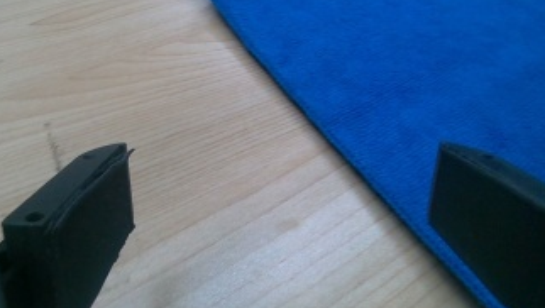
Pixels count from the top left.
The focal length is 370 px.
1. What's the z-distance of the point at <273, 268> from the camera (centimeters)?
14.1 cm.
2. How far does the camera sit from the point at <224, 249> (centimeters)?
14.2 cm.
3. Tell me the distance from the camera to the point at <390, 41>. I need it in centimeters.
22.4 cm.
4. From this vantage point, how far off is the point at <207, 187> (centimeters)?
15.7 cm.
5. Say the depth of the point at <308, 180>. I need it in centimeters.
16.5 cm.
